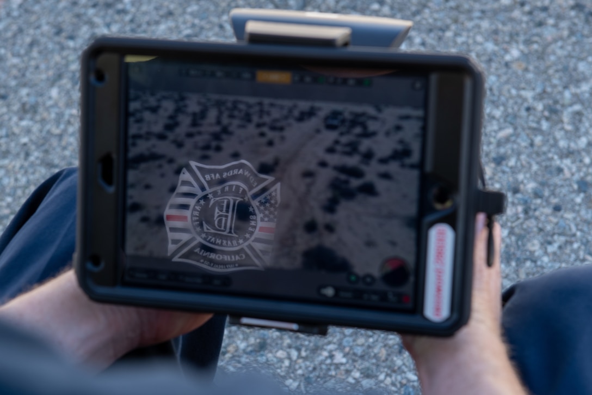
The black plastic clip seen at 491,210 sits 19.6 in from the camera.
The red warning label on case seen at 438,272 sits 19.9 in from the camera.
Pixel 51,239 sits 26.2 in from the camera.
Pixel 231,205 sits 21.0 in from the camera.
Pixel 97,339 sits 21.8 in from the camera.
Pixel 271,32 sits 19.8 in from the camera.
